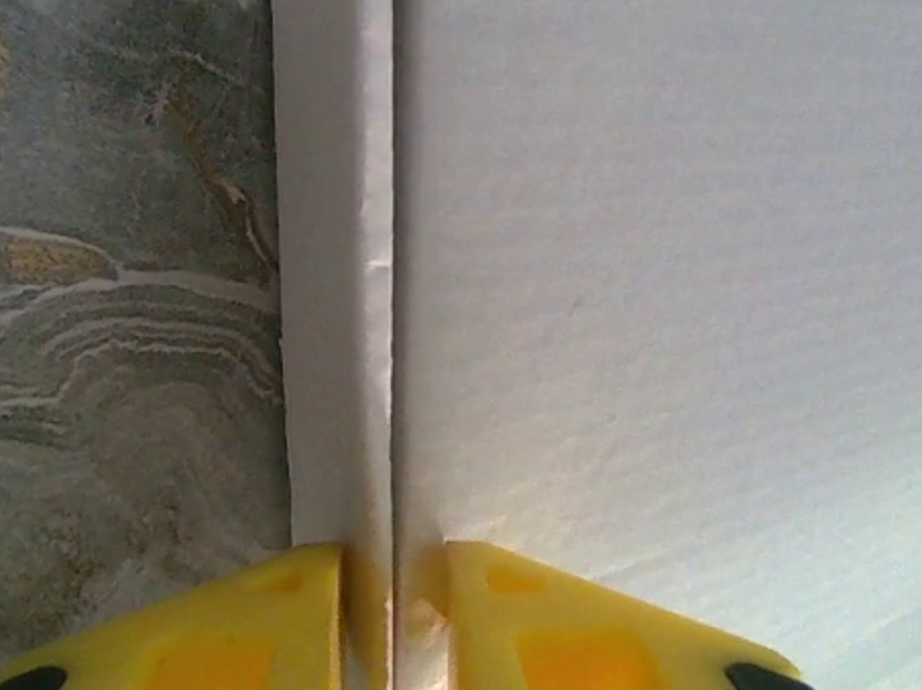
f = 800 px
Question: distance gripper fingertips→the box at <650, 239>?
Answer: 5.5 cm

